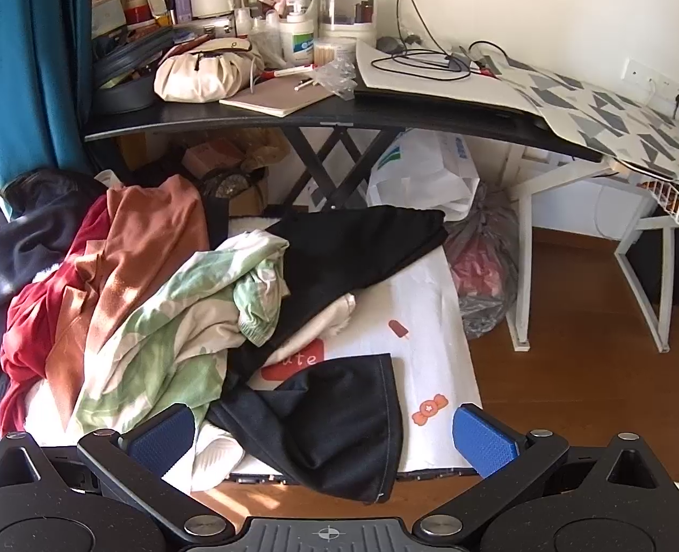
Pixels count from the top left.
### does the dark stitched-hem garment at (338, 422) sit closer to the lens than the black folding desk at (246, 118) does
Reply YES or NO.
YES.

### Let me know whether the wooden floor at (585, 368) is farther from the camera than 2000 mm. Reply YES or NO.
NO.

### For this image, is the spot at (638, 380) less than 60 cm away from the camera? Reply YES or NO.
NO.

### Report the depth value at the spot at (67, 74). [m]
0.626 m.

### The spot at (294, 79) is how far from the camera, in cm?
84.2 cm.

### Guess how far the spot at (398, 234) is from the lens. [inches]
31.7 in.

